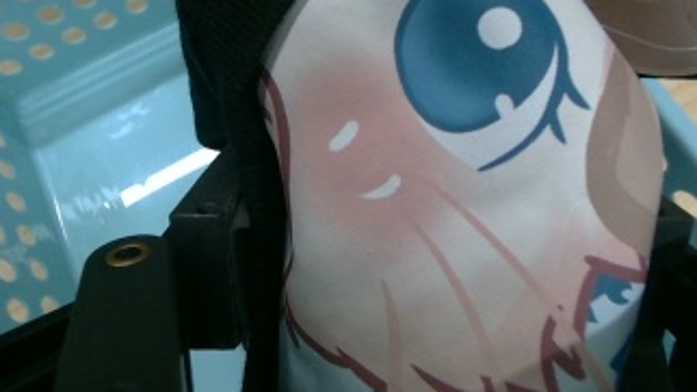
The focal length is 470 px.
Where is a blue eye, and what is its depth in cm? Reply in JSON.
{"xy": [481, 50], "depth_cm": 5.7}
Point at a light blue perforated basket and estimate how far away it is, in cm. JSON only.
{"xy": [57, 157], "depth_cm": 21.4}
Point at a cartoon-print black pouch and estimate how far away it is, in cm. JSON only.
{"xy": [429, 24], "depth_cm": 5.7}
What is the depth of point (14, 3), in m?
0.182
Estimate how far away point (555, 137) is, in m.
0.058
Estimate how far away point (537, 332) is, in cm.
5.9
